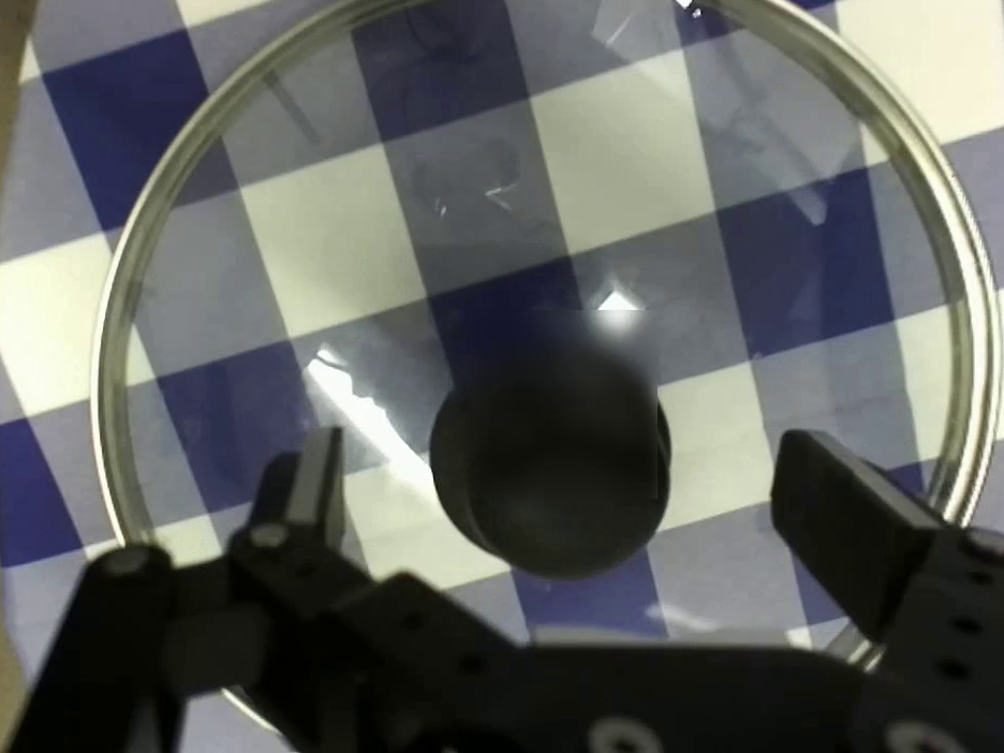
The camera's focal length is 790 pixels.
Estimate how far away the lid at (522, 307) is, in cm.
21.8
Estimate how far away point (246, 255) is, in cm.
21.8
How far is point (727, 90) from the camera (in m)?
0.206
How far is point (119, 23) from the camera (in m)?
0.205
